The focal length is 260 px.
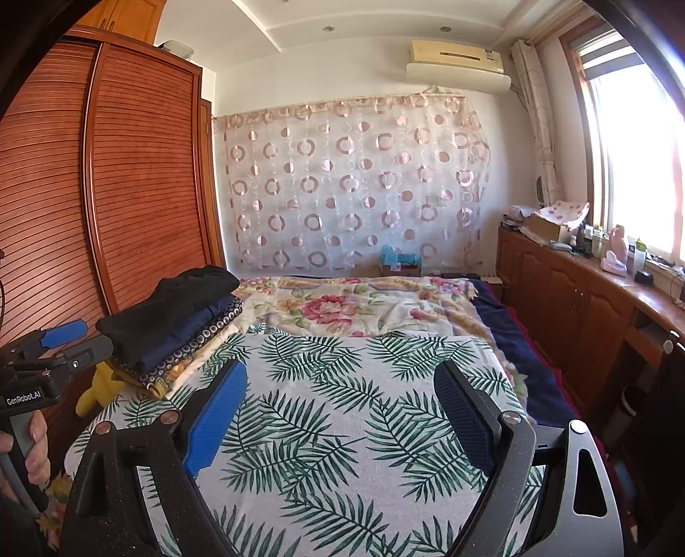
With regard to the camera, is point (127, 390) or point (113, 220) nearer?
point (127, 390)

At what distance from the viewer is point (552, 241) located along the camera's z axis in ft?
3.846

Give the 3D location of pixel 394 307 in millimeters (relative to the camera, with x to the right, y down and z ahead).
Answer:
(220, 46, 1095)

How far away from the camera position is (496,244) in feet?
6.041

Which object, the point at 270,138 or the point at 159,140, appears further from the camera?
the point at 270,138

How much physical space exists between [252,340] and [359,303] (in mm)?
723

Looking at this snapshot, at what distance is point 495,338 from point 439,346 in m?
0.570

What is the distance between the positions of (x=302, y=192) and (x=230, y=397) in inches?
79.99

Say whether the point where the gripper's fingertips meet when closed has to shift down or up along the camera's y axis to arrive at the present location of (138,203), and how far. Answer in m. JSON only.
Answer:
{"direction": "up", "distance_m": 0.389}

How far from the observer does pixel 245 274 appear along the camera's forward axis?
2.257 metres

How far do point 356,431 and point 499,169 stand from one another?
6.974 ft

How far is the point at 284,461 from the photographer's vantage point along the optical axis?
227 millimetres

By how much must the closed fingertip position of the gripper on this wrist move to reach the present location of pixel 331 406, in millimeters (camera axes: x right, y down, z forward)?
(-12, 93, 171)

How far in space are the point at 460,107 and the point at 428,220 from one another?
0.957 meters

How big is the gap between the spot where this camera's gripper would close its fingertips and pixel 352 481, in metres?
0.149

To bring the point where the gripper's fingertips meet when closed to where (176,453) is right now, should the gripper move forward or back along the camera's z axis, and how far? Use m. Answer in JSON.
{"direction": "back", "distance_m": 0.073}

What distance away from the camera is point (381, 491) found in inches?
7.45

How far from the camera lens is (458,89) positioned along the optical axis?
145.8cm

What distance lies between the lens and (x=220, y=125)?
1.798m

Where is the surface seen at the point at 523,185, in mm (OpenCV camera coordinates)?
(1426, -867, 1635)

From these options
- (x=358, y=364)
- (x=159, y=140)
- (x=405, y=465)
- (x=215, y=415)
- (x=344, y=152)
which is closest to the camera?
(x=215, y=415)

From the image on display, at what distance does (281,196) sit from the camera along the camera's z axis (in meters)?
1.973

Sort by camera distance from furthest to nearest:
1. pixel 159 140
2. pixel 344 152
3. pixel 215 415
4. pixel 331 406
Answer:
1. pixel 344 152
2. pixel 159 140
3. pixel 331 406
4. pixel 215 415

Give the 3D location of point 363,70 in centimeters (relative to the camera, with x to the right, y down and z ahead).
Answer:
(16.9, -172.0, 152.3)

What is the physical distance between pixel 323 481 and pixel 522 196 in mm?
2260

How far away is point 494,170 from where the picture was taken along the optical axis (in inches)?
64.81
